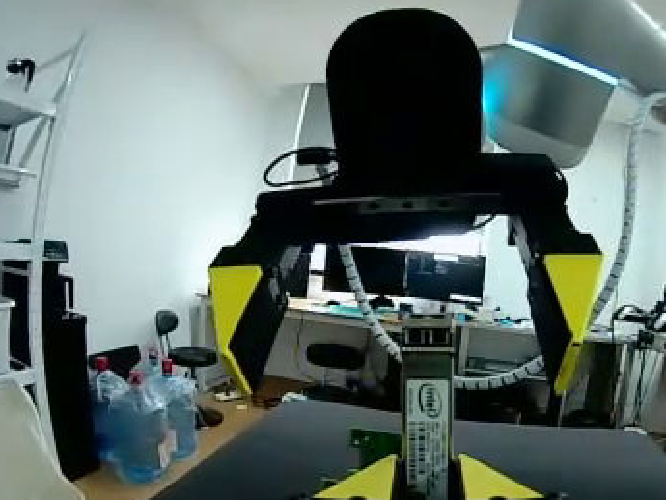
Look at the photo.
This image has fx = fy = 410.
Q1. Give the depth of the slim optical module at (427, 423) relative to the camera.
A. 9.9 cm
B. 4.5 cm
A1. A

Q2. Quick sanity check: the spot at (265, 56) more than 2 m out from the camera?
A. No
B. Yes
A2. B

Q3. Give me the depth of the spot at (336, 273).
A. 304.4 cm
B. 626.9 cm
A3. A

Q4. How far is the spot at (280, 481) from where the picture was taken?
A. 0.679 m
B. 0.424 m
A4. B

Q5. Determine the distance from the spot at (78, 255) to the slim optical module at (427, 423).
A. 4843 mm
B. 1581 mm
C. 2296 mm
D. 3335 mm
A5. C

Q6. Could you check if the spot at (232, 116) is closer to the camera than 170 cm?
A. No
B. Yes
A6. A

